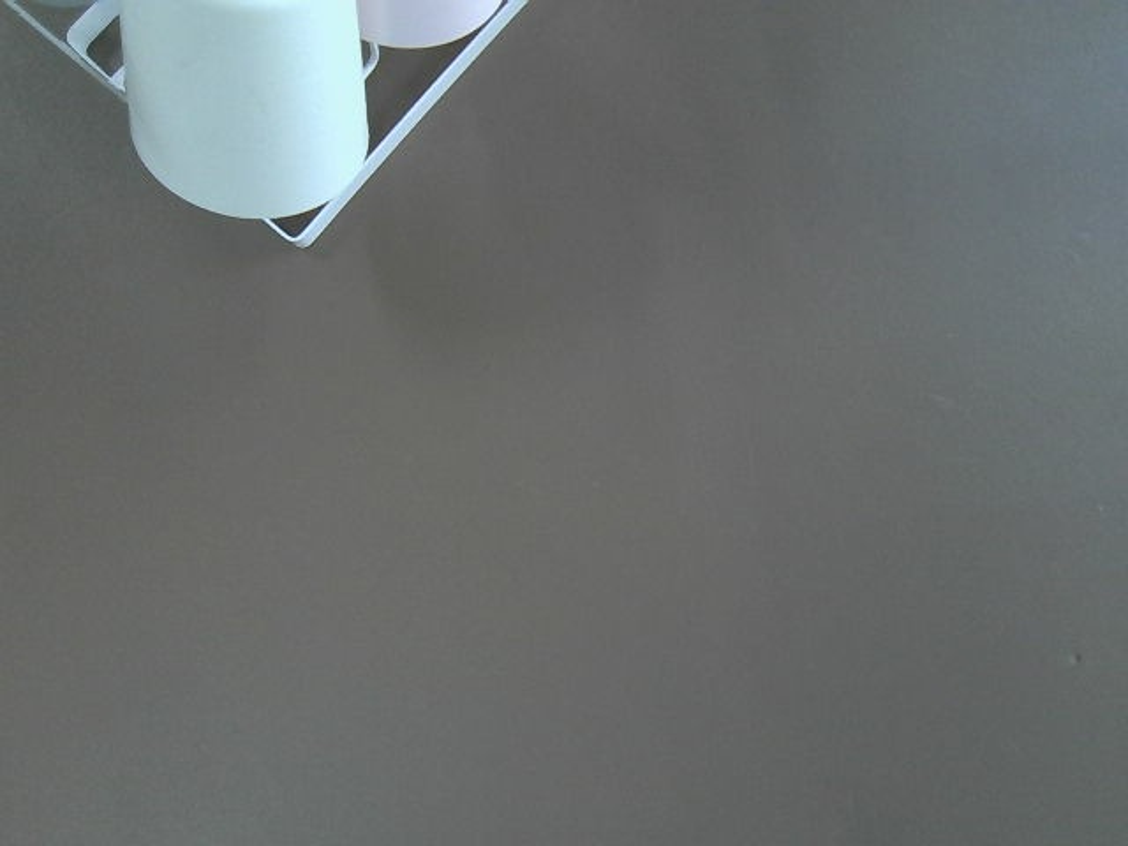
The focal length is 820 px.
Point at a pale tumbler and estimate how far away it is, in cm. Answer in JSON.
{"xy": [244, 89], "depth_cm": 20.9}
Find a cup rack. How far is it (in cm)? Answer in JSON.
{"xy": [83, 34], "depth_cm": 30.3}
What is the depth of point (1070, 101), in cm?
34.6
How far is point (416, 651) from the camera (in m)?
0.319
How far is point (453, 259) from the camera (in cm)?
32.1
